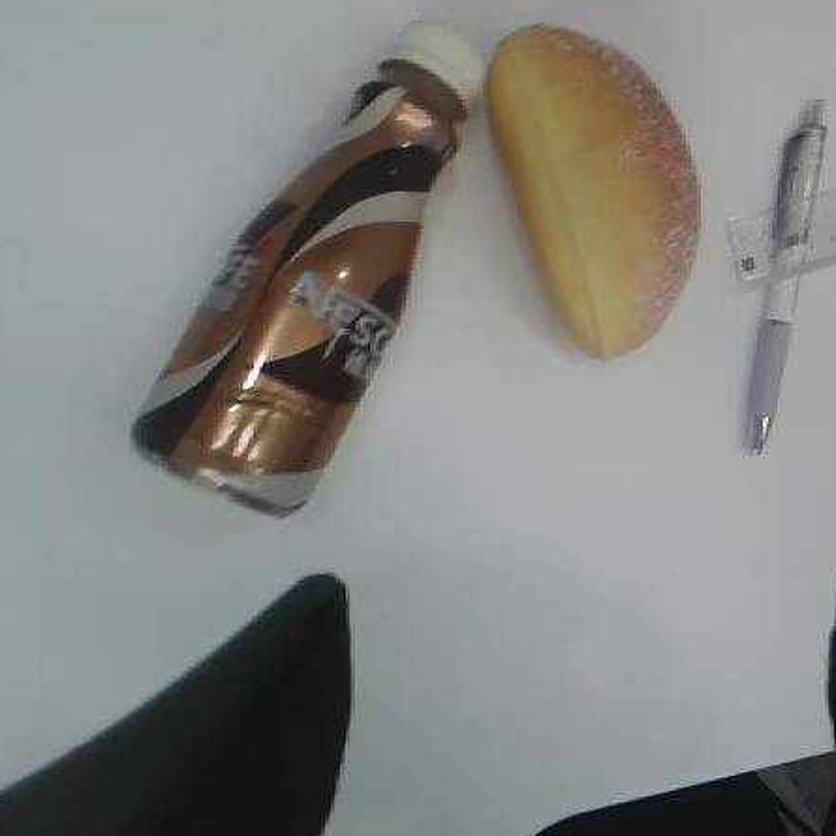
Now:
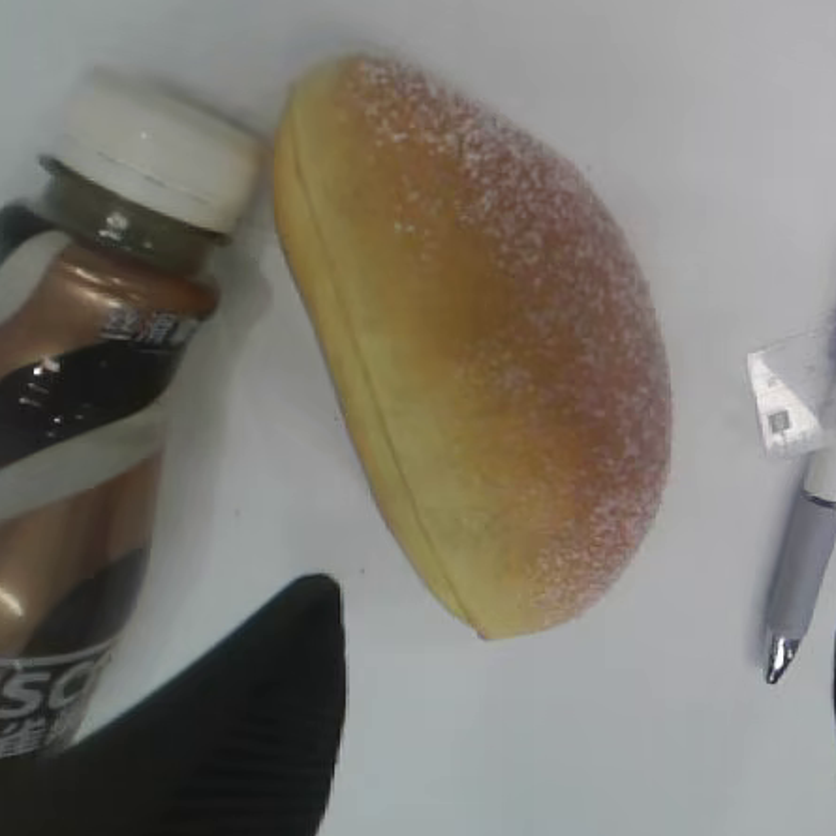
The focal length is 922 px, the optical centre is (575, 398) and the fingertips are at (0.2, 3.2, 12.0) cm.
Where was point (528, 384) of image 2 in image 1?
[637, 157]
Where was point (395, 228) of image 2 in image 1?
[569, 85]
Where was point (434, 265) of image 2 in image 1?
[589, 100]
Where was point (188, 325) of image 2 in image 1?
[448, 153]
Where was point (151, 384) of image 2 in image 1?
[427, 182]
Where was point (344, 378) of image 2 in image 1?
[532, 176]
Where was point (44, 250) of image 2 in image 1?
[394, 94]
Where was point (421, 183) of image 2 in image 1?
[582, 65]
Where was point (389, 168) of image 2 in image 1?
[565, 59]
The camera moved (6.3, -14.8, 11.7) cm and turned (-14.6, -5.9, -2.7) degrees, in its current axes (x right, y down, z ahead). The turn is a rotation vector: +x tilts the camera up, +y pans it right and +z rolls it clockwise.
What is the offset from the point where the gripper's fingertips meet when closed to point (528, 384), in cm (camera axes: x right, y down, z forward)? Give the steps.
In image 1: (637, 157)
Lens distortion: small
Corrected for the turn = (637, 157) rotated by (14.6, 5.9, 2.7) degrees = (765, -118)
Shift in y = -118 - 384 = -502 px
Pixels from centre = -118 - 398 = -516 px
Depth = (focal length * move down - pixels from centre * move ahead) / shift = (922 * (-14.8) - (-516) * 11.7) / (-502) = (-13645.6 - (-6037.2)) / (-502) = -7608.4 / (-502) = 15.2 cm
Right of the camera = (x - centre x) * depth / focal length = (528 - 575) * 15.2 / 922 = -0.8 cm
Down from the camera = (y - centre y) * depth / focal length = (384 - 398) * 15.2 / 922 = -0.2 cm
From the fingertips = (right, down, depth) - fingertips = (-0.8, -0.2, 15.2) - (0.2, 3.2, 12.0) = (-1.0, -3.4, 3.2) cm
Between the fingers? no
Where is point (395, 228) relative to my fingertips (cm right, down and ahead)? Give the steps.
In image 1: (569, 85)
Lens distortion: small
Corrected for the turn = (569, 85) rotated by (14.6, 5.9, 2.7) degrees = (693, -209)
Shift in y = -209 - 228 = -437 px
Pixels from centre = -209 - 398 = -607 px
Depth = (focal length * move down - pixels from centre * move ahead) / shift = (922 * (-14.8) - (-607) * 11.7) / (-437) = (-13645.6 - (-7101.9)) / (-437) = -6543.7 / (-437) = 15.0 cm
Right of the camera = (x - centre x) * depth / focal length = (395 - 575) * 15.0 / 922 = -2.9 cm
Down from the camera = (y - centre y) * depth / focal length = (228 - 398) * 15.0 / 922 = -2.8 cm
From the fingertips = (right, down, depth) - fingertips = (-2.9, -2.8, 15.0) - (0.2, 3.2, 12.0) = (-3.1, -6.0, 3.0) cm
Between the fingers? no
